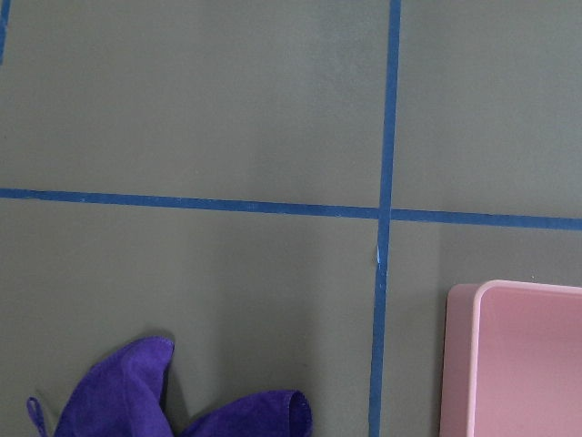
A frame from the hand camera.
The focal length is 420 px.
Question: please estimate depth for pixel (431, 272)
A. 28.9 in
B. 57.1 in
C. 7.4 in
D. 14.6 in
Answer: D

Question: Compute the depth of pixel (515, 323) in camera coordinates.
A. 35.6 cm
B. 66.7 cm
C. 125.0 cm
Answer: A

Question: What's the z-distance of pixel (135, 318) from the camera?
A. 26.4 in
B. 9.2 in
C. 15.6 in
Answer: C

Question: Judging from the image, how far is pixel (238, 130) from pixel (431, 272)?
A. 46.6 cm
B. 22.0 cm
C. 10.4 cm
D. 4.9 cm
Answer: B

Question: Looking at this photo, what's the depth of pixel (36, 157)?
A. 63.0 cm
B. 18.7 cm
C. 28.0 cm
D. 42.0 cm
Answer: D

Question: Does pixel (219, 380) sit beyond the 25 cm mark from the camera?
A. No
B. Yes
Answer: B

